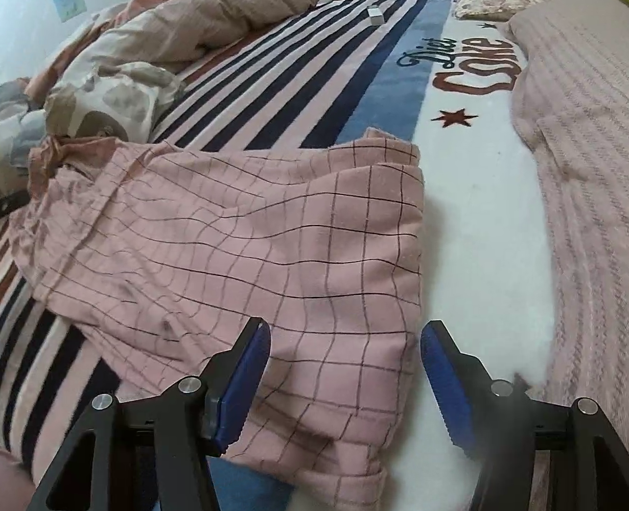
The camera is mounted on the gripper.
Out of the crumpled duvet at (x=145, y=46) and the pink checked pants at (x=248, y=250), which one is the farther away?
The crumpled duvet.

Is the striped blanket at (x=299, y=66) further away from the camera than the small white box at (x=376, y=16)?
No.

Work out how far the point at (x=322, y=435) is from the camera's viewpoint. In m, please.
0.112 m.

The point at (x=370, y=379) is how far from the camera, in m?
0.110 m.

